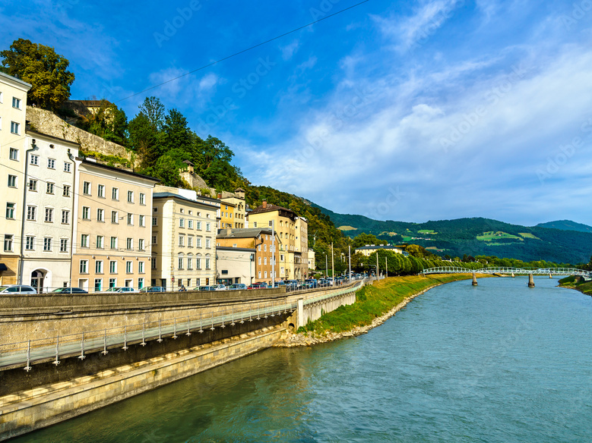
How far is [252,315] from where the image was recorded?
36.3m

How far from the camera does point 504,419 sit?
22.7 metres

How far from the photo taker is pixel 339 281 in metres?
74.5

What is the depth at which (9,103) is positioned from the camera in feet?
114

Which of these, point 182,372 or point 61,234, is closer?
point 182,372

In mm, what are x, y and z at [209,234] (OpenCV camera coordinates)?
(-13819, 2128, 58419)

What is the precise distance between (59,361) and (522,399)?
1128 inches

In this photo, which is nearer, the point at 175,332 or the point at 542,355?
the point at 175,332

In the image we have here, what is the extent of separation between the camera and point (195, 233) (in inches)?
2187

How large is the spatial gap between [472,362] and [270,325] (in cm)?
2006

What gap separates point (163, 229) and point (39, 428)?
35662 millimetres

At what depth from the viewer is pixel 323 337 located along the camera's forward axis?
44.6 metres

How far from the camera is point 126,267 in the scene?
144ft

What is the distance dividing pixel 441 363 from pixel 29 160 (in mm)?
43368

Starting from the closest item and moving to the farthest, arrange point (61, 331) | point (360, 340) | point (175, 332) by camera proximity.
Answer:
point (61, 331)
point (175, 332)
point (360, 340)

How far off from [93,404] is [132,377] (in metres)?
2.89

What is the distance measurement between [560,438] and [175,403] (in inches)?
850

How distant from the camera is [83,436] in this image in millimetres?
17745

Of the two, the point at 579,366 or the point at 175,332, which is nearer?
the point at 175,332

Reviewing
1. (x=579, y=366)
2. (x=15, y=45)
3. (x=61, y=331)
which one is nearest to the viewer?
(x=61, y=331)

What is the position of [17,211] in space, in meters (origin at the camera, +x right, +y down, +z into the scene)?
(-26.43, -0.96, 33.99)

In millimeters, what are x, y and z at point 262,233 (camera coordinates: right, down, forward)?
(-6805, 2370, 73978)

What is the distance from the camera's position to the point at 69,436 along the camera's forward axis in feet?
57.7
